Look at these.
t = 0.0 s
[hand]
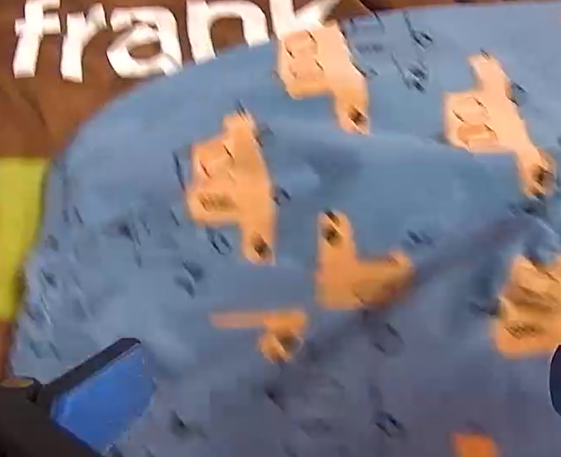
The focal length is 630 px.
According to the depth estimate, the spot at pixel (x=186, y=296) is 281 millimetres from the camera.
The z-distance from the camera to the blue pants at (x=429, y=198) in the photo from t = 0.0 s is 293 millimetres.
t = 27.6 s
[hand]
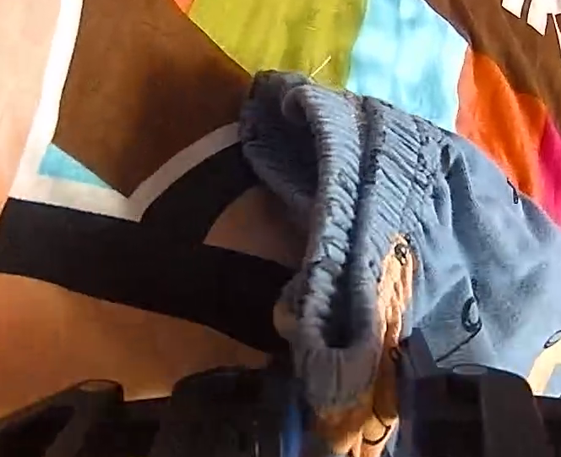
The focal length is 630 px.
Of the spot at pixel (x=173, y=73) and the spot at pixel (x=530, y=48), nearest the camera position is the spot at pixel (x=173, y=73).
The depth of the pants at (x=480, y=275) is 169 millimetres.
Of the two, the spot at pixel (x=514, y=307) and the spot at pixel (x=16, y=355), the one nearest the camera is the spot at pixel (x=16, y=355).
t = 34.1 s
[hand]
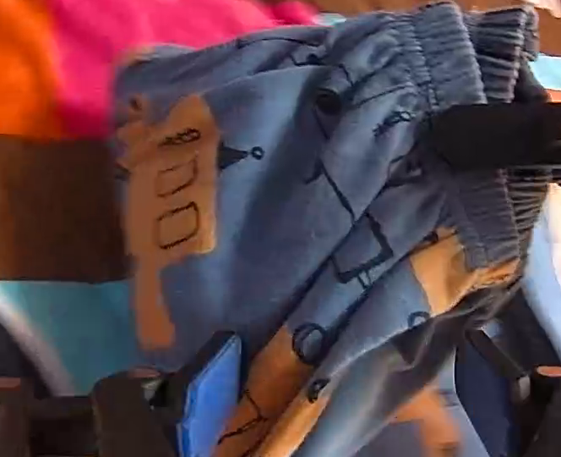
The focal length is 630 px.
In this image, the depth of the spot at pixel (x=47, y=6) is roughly 281 millimetres.
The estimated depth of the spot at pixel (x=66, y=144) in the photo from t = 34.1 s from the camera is 255 millimetres.
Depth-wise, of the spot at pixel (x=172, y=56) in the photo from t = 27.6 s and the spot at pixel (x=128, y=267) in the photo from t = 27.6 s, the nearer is the spot at pixel (x=128, y=267) in the photo from t = 27.6 s.
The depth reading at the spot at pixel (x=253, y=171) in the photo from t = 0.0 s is 311 millimetres.
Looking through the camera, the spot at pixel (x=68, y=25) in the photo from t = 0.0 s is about 370 millimetres away.
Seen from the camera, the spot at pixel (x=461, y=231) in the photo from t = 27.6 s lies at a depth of 165 millimetres.
